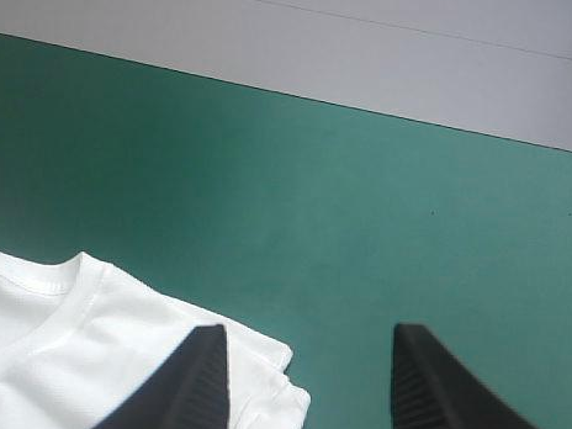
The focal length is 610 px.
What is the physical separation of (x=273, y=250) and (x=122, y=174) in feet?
0.561

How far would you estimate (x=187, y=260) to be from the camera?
1.743 ft

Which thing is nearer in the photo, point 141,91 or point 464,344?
point 464,344

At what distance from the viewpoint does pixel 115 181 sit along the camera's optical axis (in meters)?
0.588

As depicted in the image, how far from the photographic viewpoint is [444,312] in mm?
517

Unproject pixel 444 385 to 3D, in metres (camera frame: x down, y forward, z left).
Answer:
(0.026, 0.092, -0.024)

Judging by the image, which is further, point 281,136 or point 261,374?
point 281,136

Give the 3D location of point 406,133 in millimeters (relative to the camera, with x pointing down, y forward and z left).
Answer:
(-90, 676, -134)

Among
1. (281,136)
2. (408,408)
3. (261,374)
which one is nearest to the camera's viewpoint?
(408,408)

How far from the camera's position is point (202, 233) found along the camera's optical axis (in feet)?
1.815

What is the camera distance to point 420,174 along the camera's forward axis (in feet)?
2.076

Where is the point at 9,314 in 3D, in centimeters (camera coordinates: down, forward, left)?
(7.7, 47.7, 21.2)

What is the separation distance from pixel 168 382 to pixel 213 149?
0.547 meters

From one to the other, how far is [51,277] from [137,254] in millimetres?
70

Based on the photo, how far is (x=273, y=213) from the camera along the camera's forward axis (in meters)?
0.577

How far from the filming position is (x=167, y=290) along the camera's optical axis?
20.04 inches

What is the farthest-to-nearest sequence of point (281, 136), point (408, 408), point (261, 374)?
1. point (281, 136)
2. point (261, 374)
3. point (408, 408)

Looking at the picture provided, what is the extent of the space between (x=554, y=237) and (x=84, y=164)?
46.2 centimetres

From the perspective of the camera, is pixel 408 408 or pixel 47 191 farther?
pixel 47 191

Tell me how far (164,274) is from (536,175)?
1.319 feet

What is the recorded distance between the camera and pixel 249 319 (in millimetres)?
495

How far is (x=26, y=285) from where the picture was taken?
49.5 cm

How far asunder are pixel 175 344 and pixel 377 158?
0.297 metres
